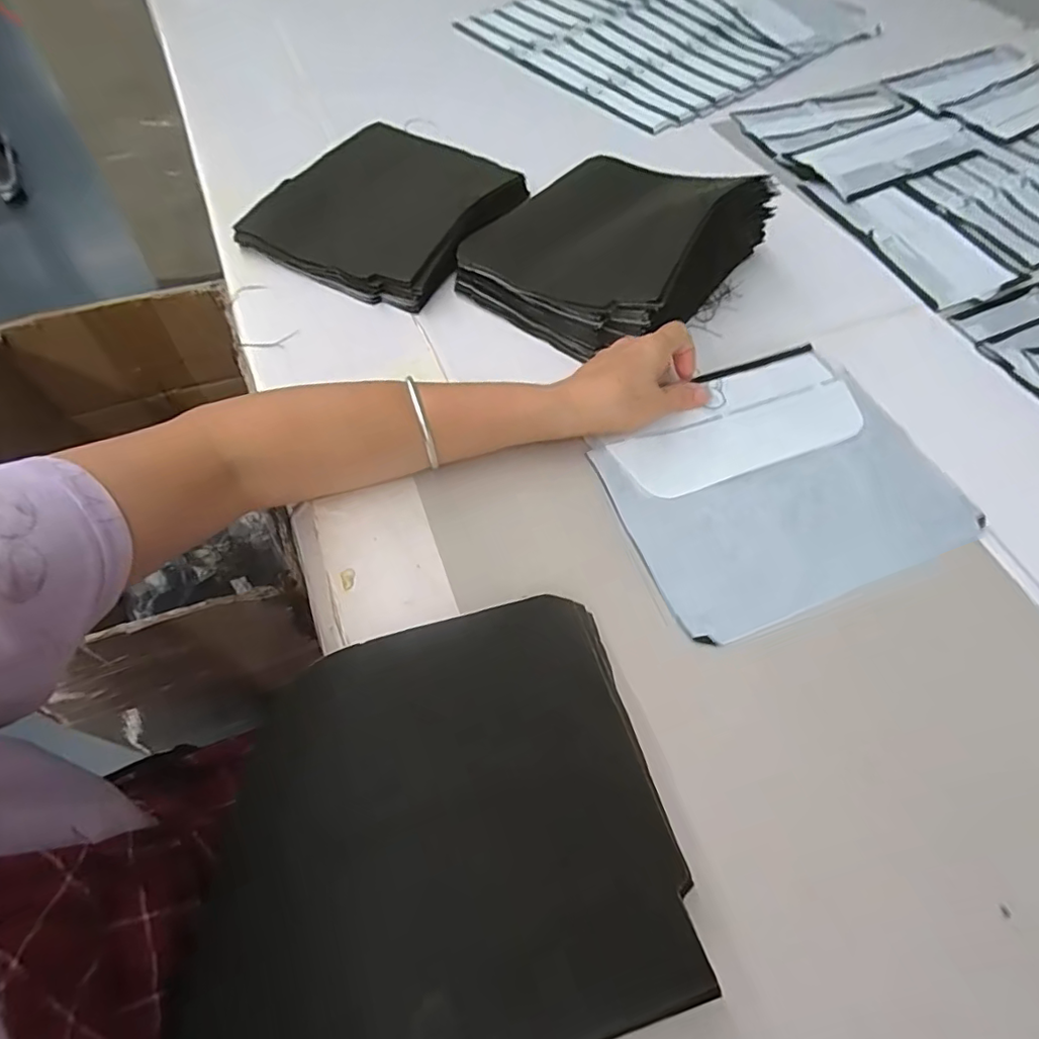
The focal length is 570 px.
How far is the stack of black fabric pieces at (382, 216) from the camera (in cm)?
58.3
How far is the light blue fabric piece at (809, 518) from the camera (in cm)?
41.8
